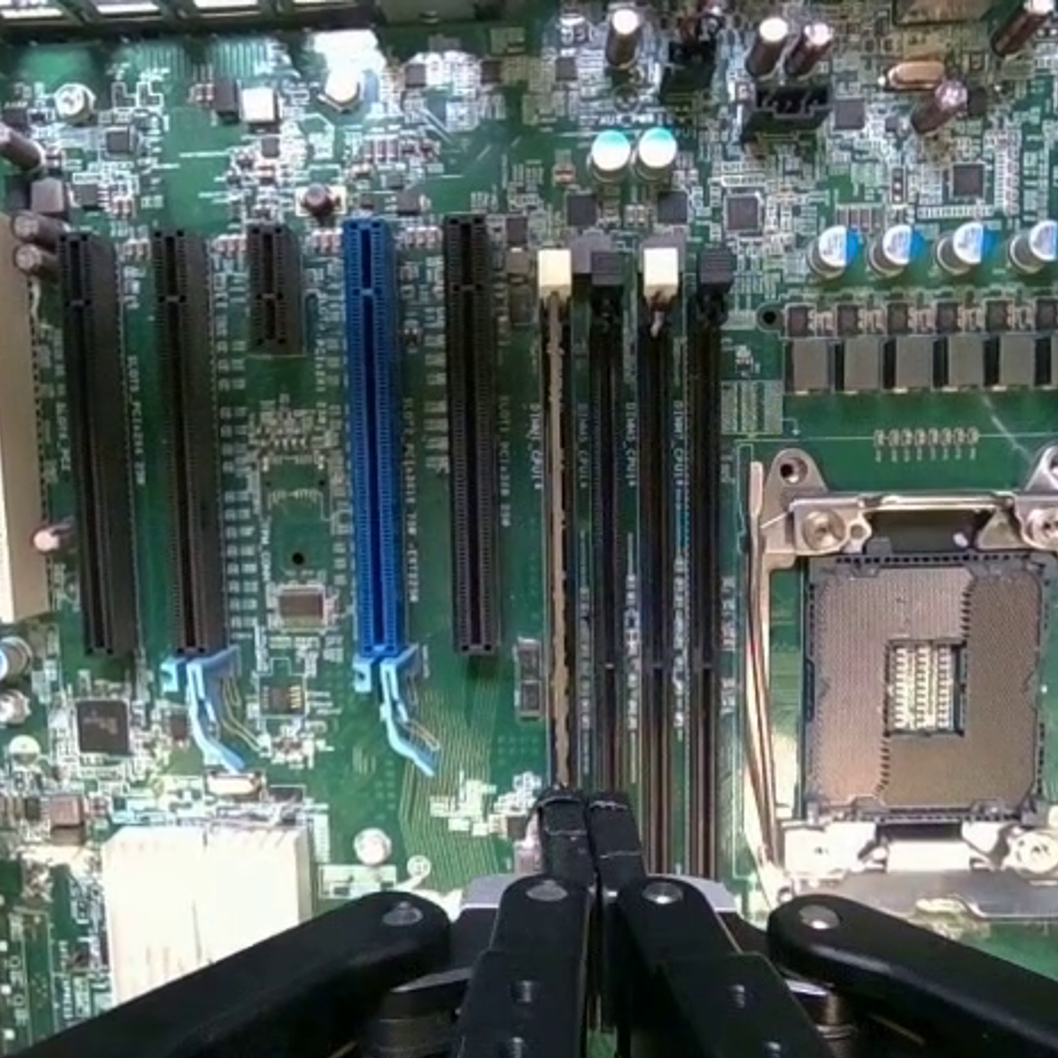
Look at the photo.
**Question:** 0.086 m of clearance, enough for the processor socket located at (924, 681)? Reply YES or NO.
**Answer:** YES

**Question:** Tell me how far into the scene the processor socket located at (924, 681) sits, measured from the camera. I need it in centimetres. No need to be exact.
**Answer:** Approximately 19 cm.

